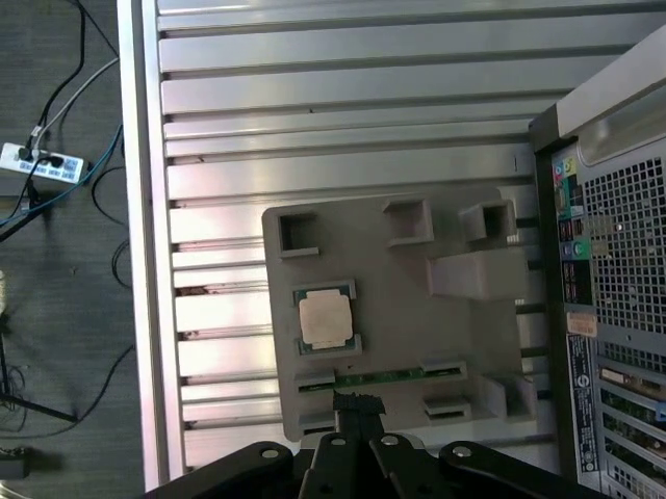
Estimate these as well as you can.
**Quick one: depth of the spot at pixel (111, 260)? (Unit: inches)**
I'd estimate 46.7 in.

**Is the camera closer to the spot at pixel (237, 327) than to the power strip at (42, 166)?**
Yes.

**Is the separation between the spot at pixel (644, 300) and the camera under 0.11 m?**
No.

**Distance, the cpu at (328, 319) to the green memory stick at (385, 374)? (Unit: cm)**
Around 7.3 cm, point to point.

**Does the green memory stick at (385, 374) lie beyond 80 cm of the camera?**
No.

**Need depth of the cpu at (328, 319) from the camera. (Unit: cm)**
It's 35.0 cm away.

